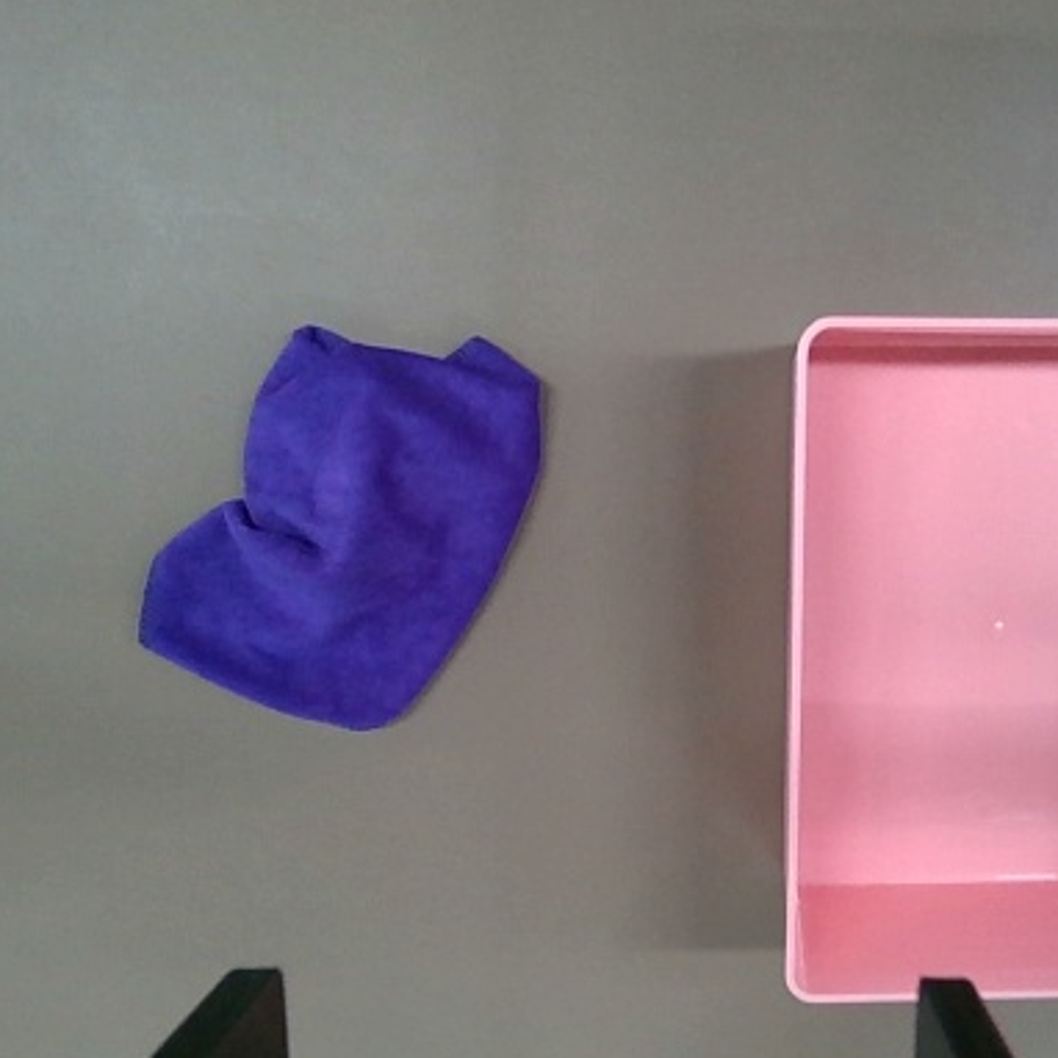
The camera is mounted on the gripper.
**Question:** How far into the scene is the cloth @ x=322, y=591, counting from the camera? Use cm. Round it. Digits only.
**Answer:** 54

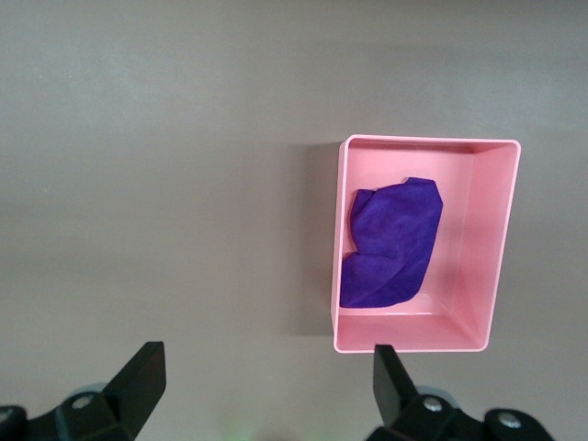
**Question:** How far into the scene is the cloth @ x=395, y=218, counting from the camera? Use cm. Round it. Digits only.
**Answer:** 57

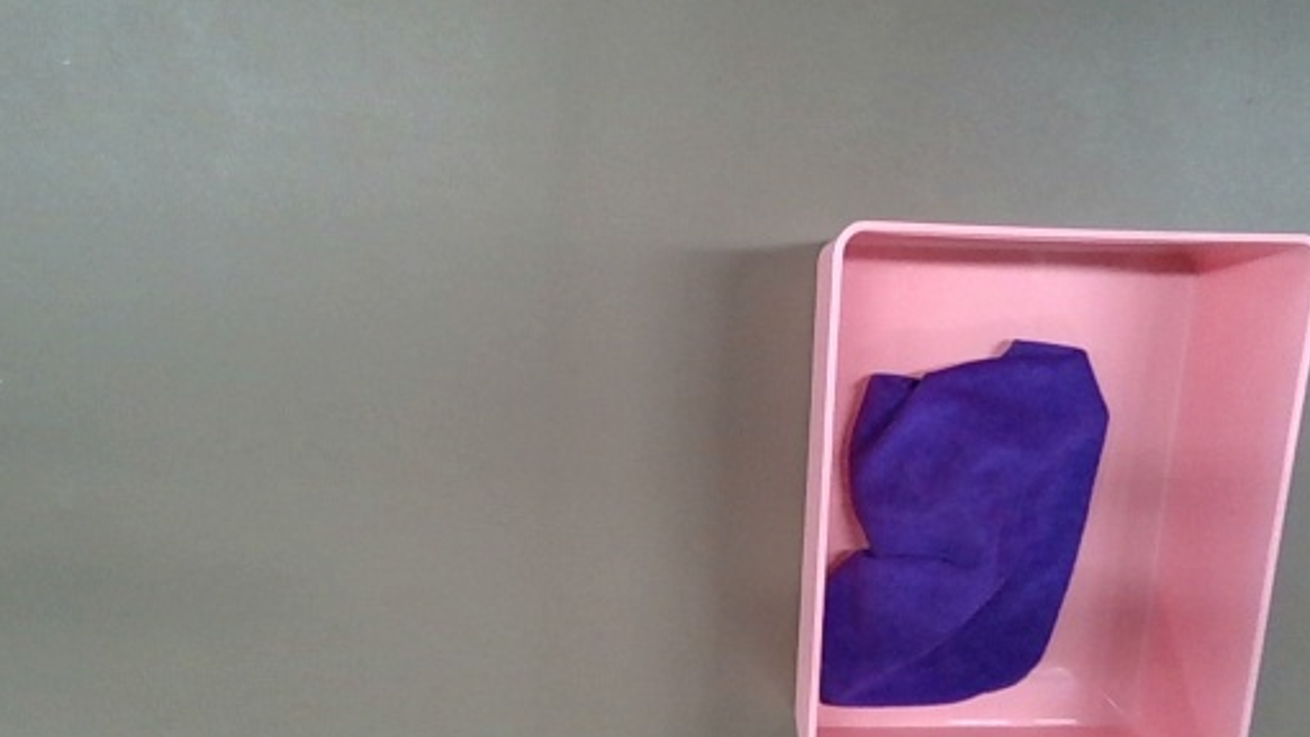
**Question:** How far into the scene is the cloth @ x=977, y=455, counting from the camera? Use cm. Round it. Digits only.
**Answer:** 56

